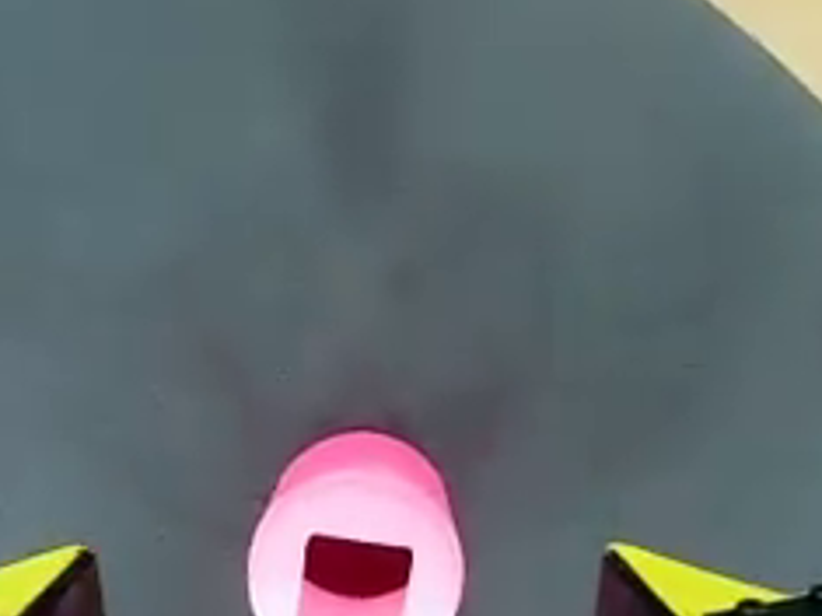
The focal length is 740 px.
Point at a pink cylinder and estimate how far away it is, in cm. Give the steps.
Pixel: (355, 561)
Endpoints: (253, 556), (459, 556)
Size in the image = 459 − 253 = 206 px
Real size ≈ 3.2 cm
Depth = focal length × real size ÷ size in the image = 740 × 3.2 ÷ 206 = 11.5 cm
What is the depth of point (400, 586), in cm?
11.2
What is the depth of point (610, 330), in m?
0.162
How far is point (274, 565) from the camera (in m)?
0.110
